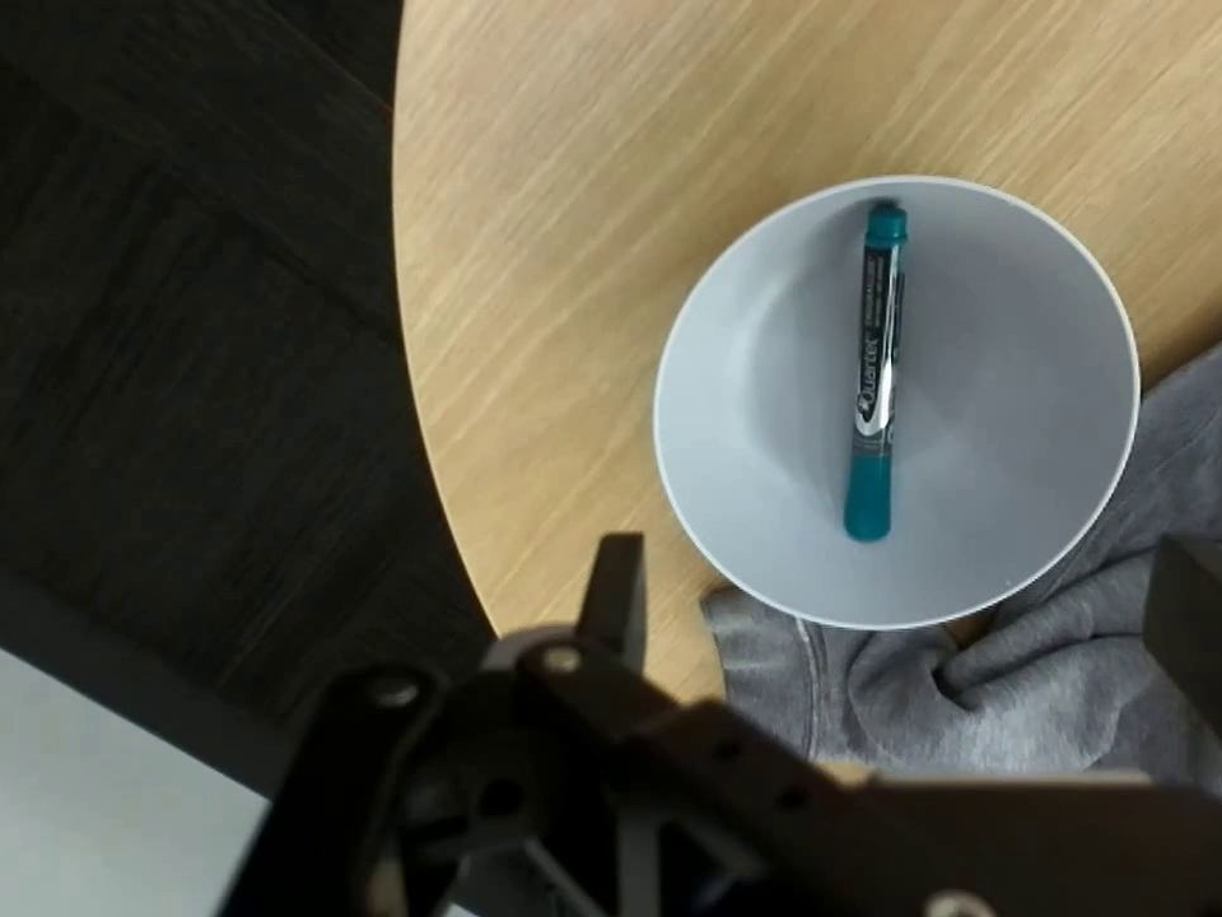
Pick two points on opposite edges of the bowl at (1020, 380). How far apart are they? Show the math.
True size ≈ 16.9 cm
Opposite edges: (654, 402), (1137, 402)
Apparent size = 1137 - 654 = 483 px
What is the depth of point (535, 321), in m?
0.367
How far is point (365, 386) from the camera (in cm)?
114.5
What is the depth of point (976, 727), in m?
0.377
